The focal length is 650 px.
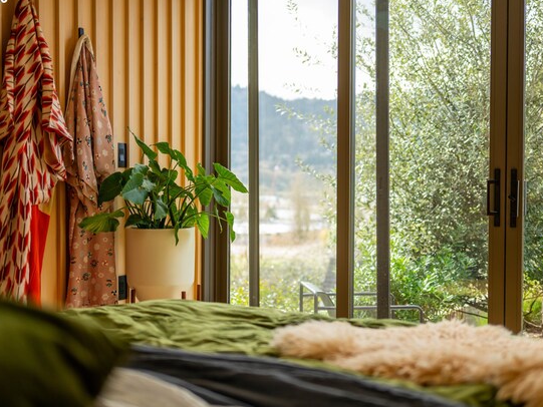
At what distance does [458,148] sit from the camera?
10.7ft

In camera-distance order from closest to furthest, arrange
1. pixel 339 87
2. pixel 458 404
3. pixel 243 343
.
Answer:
pixel 458 404 < pixel 243 343 < pixel 339 87

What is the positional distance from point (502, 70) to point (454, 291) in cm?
111

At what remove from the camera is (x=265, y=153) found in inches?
173

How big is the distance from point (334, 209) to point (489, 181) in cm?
109

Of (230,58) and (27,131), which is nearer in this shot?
(27,131)

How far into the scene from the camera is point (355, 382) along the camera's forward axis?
1169 mm

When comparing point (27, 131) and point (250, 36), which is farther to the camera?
point (250, 36)

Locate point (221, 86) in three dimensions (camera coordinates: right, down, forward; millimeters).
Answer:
(-358, -836, 4668)

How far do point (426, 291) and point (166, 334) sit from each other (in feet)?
6.80

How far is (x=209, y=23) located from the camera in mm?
4685

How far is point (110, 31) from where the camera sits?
4066 millimetres

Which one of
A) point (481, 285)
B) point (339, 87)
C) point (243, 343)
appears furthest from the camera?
point (339, 87)

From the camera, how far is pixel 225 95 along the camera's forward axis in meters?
4.64

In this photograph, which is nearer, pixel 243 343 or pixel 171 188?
pixel 243 343

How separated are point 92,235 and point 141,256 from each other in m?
0.31

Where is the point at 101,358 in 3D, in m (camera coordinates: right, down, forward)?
(-0.26, 0.24, 1.00)

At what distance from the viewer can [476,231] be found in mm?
3197

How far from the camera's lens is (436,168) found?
336cm

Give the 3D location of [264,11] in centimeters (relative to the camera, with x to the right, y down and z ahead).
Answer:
(-5, -128, 436)

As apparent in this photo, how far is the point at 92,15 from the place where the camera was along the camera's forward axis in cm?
395

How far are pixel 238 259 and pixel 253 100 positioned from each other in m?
1.11

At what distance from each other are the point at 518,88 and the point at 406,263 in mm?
1080
